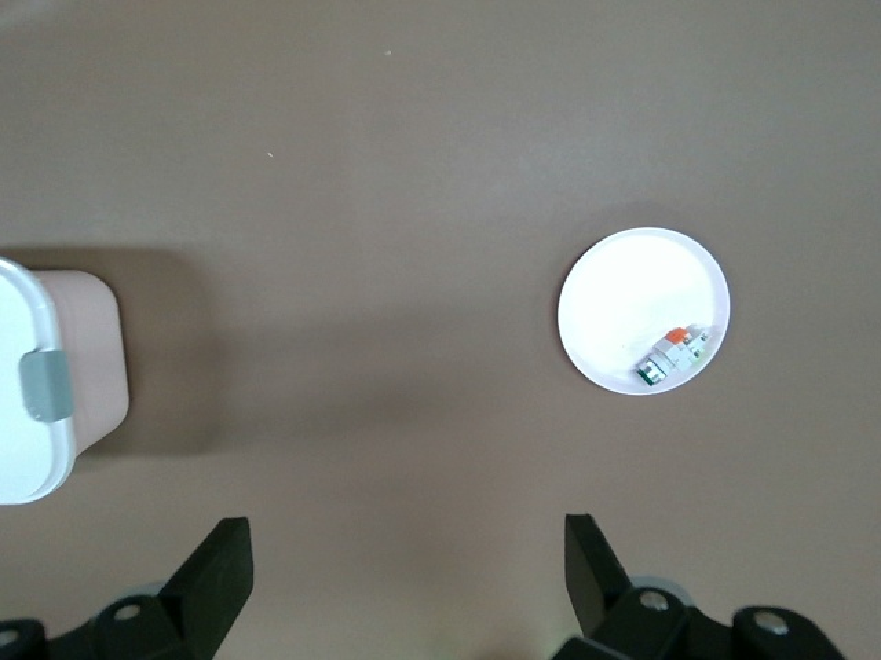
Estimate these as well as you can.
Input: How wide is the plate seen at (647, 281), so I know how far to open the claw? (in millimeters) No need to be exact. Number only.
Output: 183
